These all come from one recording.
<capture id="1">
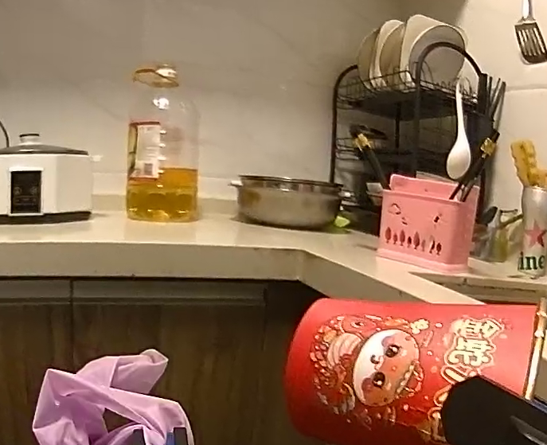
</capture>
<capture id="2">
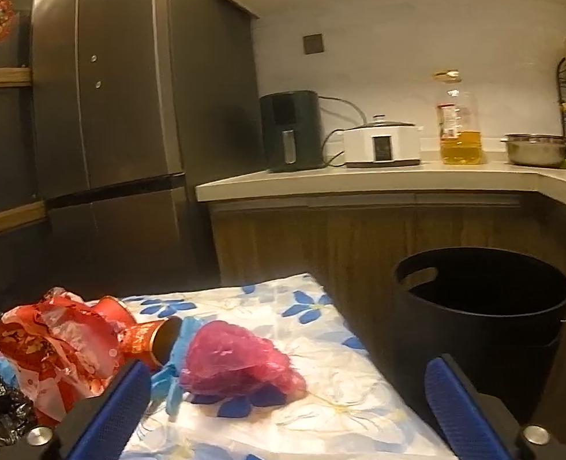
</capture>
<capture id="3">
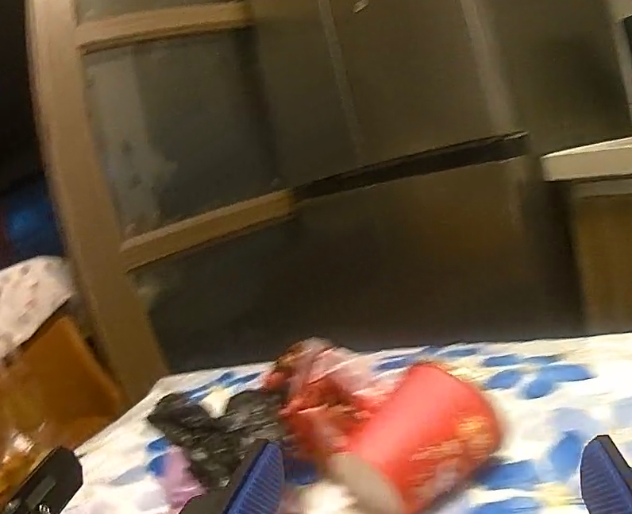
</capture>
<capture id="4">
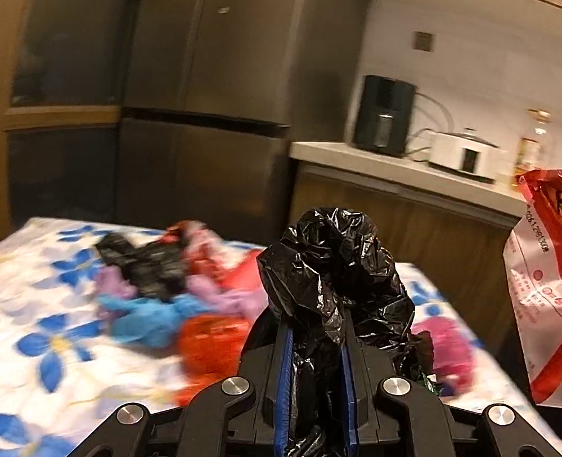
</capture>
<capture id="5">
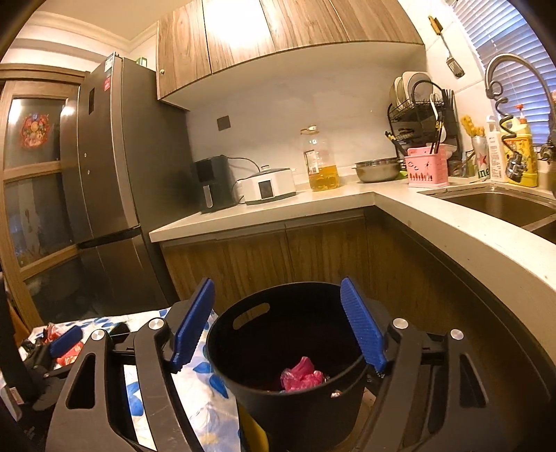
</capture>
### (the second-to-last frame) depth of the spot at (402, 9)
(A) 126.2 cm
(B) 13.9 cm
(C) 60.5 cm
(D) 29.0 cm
(A)

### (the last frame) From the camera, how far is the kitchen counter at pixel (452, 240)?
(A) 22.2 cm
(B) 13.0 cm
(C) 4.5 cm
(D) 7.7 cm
(A)

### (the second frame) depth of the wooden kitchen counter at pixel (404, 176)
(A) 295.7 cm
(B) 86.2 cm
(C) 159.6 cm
(B)

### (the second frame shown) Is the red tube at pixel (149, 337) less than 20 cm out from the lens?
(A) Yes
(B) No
(B)

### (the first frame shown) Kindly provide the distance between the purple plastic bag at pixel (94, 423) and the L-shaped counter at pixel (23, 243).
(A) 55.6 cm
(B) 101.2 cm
(A)

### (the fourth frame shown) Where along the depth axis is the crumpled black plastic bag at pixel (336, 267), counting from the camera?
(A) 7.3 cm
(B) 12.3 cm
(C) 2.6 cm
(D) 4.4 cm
(B)

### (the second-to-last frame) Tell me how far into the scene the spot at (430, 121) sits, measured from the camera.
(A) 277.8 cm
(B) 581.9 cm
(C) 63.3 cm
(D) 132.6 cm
(D)

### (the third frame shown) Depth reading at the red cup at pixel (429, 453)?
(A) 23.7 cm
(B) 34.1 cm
(A)

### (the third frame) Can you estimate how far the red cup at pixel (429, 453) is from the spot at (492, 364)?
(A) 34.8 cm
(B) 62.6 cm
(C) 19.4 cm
(C)

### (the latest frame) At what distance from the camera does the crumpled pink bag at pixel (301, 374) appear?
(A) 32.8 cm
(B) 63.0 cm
(A)

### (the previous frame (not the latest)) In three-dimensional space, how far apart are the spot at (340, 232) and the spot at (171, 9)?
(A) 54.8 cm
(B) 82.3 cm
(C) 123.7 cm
(C)

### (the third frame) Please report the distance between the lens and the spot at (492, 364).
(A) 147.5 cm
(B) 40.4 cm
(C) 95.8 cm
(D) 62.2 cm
(B)

